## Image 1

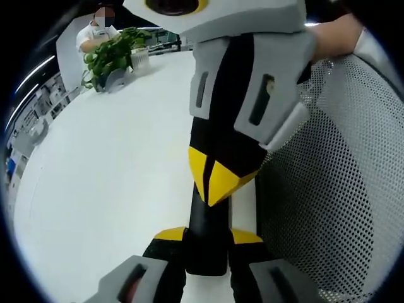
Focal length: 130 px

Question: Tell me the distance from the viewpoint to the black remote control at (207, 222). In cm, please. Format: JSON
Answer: {"estimate_cm": 11.7}

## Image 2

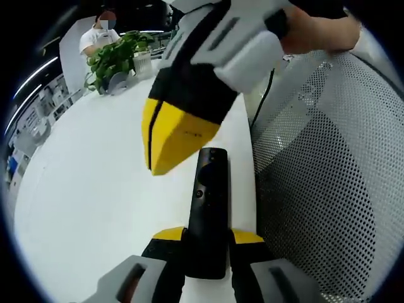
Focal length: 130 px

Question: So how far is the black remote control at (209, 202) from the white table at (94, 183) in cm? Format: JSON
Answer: {"estimate_cm": 18.3}

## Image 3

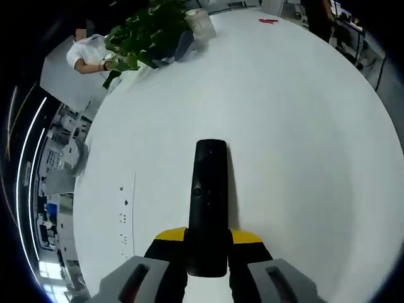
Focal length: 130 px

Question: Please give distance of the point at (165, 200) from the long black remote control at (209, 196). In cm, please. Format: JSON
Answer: {"estimate_cm": 8.7}

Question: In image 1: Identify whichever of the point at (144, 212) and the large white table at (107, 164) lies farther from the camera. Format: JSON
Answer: {"estimate": "large white table at (107, 164)"}

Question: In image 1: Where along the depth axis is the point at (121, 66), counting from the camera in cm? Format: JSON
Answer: {"estimate_cm": 35.7}

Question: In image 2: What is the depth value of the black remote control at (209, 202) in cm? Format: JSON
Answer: {"estimate_cm": 12.0}

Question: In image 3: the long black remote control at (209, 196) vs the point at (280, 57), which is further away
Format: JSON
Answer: {"estimate": "point at (280, 57)"}

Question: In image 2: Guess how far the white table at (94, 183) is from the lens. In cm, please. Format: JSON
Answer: {"estimate_cm": 15.2}

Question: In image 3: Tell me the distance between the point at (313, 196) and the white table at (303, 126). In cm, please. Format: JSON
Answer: {"estimate_cm": 8.9}

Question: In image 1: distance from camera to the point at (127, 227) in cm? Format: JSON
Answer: {"estimate_cm": 11.9}

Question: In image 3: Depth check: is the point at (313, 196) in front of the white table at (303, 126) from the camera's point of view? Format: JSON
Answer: {"estimate": true}

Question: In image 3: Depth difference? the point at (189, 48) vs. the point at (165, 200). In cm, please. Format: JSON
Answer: {"estimate_cm": 11.2}

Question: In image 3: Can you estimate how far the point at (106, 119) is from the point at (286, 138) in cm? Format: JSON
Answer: {"estimate_cm": 60.3}

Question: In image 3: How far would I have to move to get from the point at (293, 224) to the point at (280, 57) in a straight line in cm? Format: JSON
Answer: {"estimate_cm": 30.6}

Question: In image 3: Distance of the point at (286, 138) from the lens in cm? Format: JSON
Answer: {"estimate_cm": 14.3}

